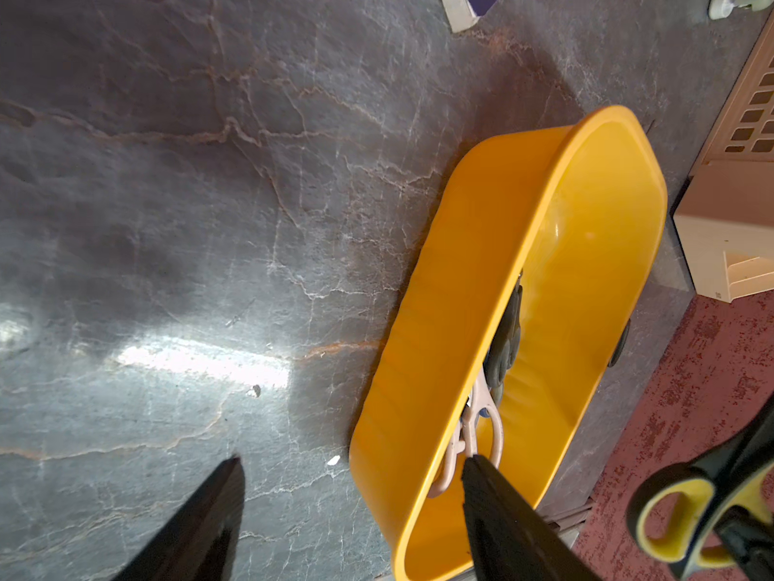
Measured from the fingertips in the gripper frame, the scissors @ (716, 482) lies 0.183 m to the right, 0.068 m down and 0.042 m forward.
